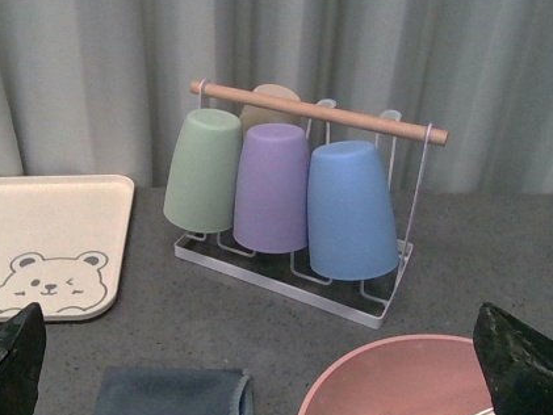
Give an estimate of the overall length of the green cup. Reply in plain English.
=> Maybe 4.7 in.
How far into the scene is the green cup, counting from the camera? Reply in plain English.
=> 19.1 in or so.
